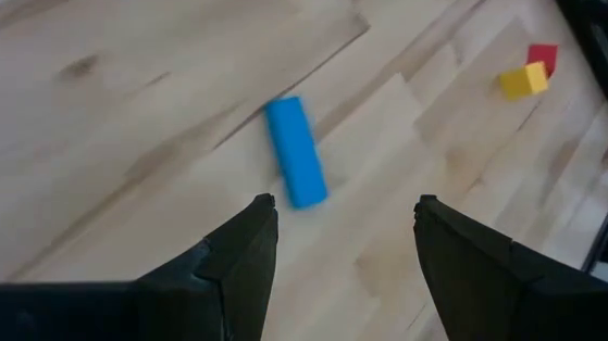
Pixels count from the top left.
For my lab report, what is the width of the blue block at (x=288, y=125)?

About 26 millimeters.

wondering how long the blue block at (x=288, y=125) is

About 75 millimeters.

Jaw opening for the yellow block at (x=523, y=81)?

About 27 millimeters.

